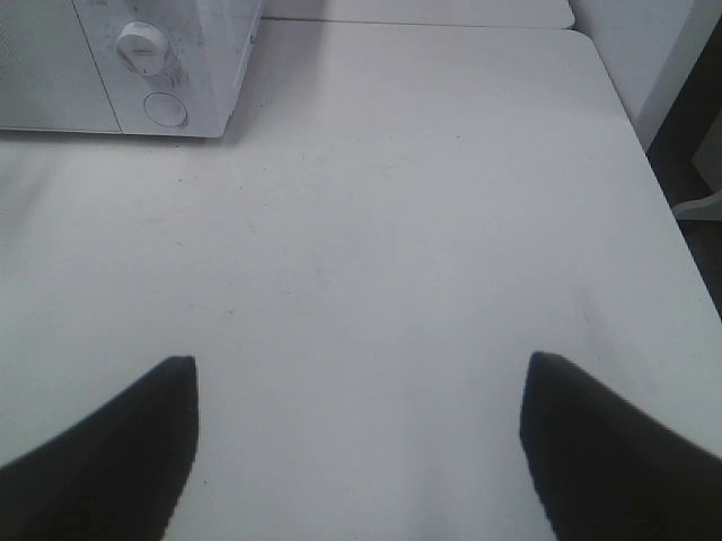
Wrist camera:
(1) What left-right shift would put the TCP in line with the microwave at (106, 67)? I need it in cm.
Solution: Roughly 19.9 cm left.
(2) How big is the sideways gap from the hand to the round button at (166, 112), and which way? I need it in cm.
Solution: It comes to 16.1 cm left.
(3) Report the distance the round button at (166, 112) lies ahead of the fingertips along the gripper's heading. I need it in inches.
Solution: About 16.0 in, forward only.
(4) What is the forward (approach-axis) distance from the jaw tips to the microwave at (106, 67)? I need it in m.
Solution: Still 0.387 m.
